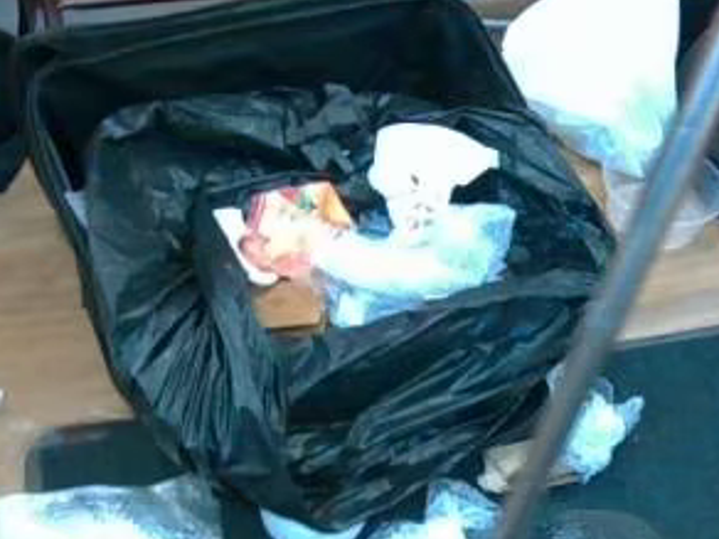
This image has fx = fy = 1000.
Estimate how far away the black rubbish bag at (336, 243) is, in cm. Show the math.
Actual size ≈ 49.9 cm
Opposite edges: (246, 2), (425, 481)
Size in the image = √((425 − 246)² + (481 − 2)²) = 511 px
Distance from the camera = focal length × actual size / size in the image = 1000 × 49.9 / 511 = 97.7 cm
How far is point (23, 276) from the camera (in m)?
1.081
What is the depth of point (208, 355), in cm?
81.4
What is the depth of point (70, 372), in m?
1.013
